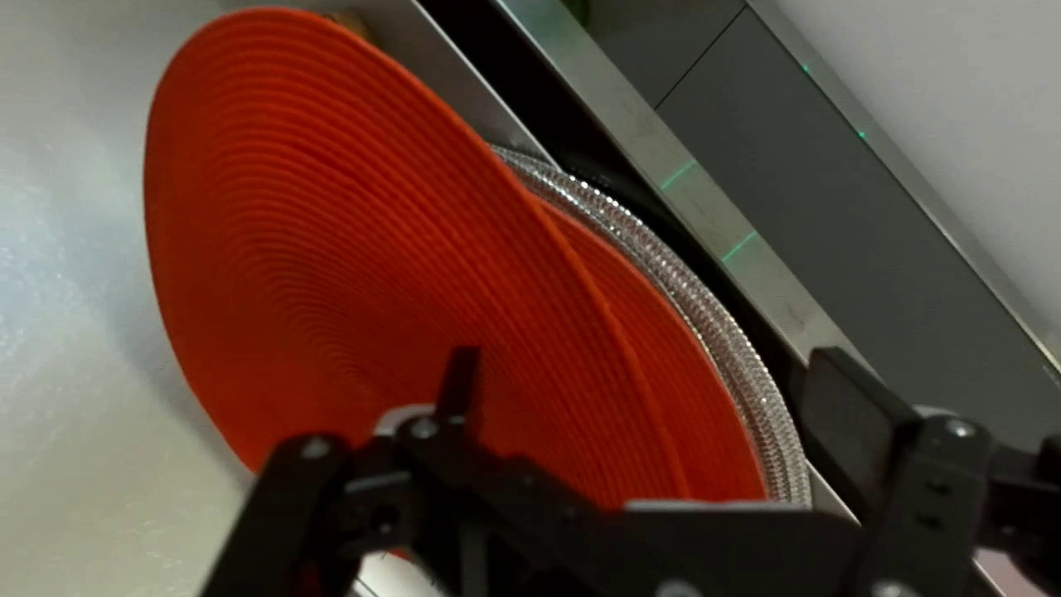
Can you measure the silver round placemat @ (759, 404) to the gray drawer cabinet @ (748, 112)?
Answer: 10.6 in
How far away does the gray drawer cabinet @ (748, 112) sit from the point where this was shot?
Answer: 17.4 in
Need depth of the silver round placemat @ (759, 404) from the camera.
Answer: 9.8 in
